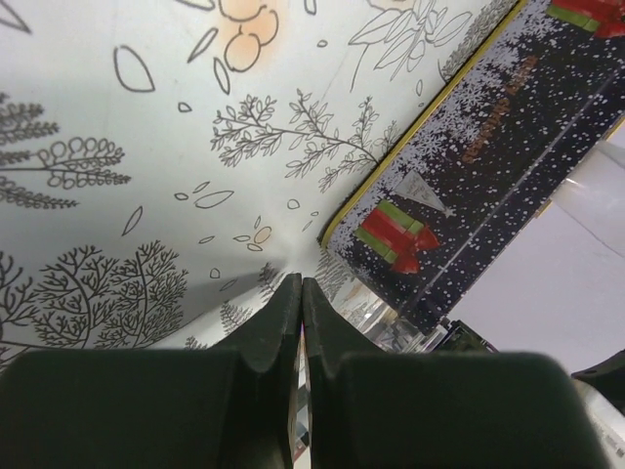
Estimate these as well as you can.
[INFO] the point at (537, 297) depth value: 78.2 centimetres.
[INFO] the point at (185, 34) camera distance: 6.2 centimetres.
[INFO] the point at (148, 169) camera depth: 7.4 centimetres.
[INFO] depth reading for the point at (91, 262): 8.0 centimetres.
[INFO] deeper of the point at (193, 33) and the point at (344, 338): The point at (344, 338).
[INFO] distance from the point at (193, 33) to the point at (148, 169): 2.6 centimetres.
